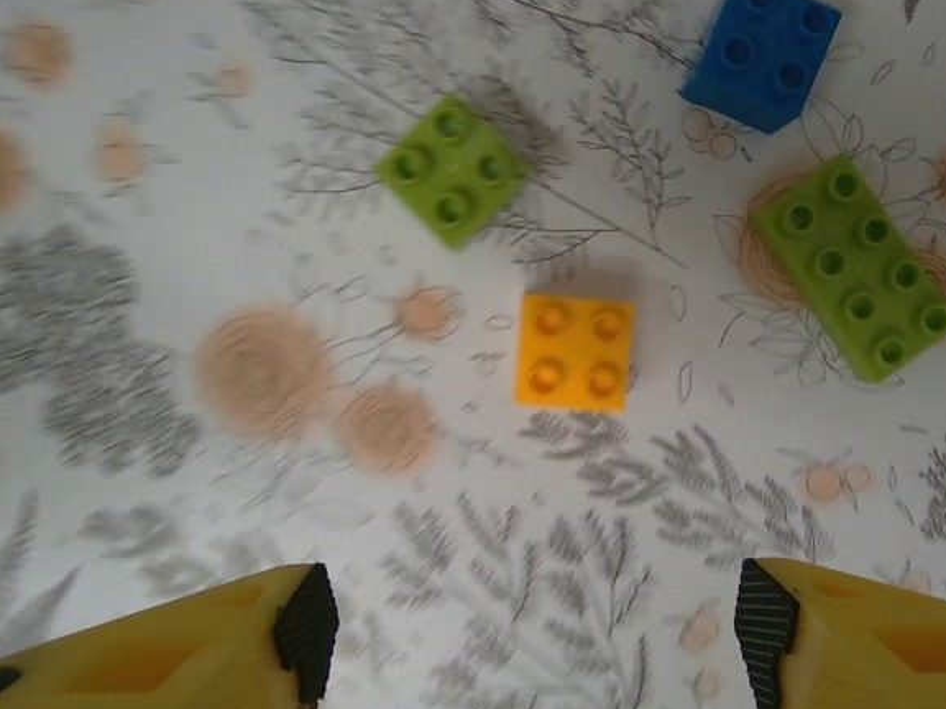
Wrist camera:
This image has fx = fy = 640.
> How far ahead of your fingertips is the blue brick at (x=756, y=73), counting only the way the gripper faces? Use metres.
0.120 metres
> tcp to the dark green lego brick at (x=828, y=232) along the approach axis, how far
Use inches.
4.5 inches
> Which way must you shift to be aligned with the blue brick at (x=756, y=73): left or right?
Right
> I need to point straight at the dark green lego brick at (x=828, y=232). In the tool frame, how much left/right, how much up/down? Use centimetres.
8.8 centimetres to the right / 2.3 centimetres up
